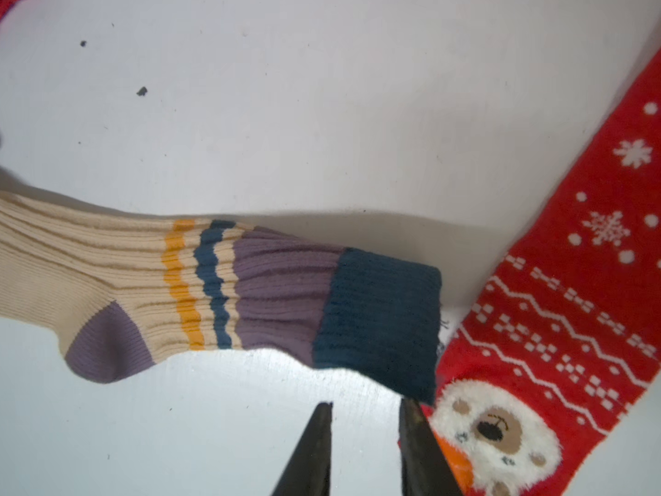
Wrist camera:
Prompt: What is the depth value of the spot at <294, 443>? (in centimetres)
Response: 17 cm.

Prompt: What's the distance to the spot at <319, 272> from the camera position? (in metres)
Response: 0.15 m.

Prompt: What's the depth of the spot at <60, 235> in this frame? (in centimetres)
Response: 19 cm.

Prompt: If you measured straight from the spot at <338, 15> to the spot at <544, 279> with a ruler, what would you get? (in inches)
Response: 6 in.

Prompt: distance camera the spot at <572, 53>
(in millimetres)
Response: 127 mm.

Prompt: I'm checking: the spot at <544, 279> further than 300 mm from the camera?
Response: No.

